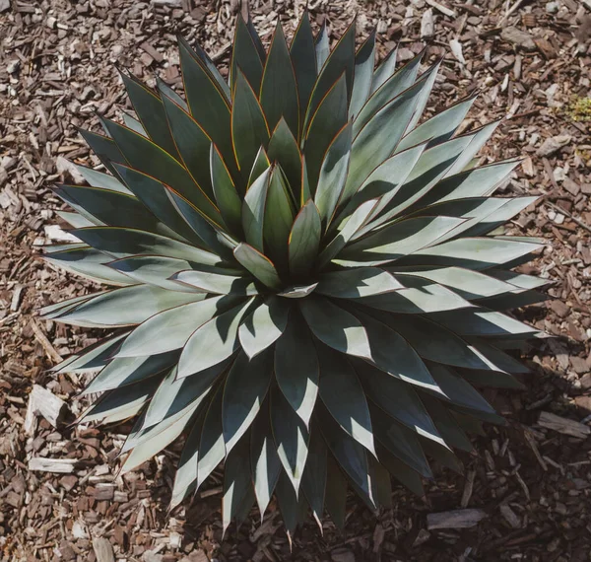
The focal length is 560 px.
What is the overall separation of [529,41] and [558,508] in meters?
2.72

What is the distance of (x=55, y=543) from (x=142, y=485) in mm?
522

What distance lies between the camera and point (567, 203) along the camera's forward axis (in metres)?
3.24

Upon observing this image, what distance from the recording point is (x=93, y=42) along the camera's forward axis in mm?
3588

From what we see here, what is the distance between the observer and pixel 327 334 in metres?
1.99

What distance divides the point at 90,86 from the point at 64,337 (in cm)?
159

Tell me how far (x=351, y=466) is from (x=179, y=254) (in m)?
1.07

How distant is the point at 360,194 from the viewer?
2182 mm

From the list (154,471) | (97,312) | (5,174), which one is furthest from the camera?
(5,174)

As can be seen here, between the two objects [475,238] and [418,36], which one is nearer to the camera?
[475,238]

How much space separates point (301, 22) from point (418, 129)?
2.16 ft

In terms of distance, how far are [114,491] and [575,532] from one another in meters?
2.33

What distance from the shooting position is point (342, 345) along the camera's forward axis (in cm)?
193

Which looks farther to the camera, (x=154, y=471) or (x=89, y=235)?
(x=154, y=471)

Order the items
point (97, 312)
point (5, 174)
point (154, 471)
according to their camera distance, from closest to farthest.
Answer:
1. point (97, 312)
2. point (154, 471)
3. point (5, 174)

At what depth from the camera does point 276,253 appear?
7.27ft

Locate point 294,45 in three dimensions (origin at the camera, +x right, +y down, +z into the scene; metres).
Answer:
(-0.01, -1.00, 2.38)

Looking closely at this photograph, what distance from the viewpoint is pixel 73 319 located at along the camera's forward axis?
2.10 m

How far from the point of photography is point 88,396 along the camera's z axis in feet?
9.75

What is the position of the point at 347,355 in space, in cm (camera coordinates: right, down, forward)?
(21, 30, 224)

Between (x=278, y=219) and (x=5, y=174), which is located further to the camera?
(x=5, y=174)

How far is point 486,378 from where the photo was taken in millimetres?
2547

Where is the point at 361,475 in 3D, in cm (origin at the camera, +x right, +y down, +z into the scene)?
(25, 76, 217)
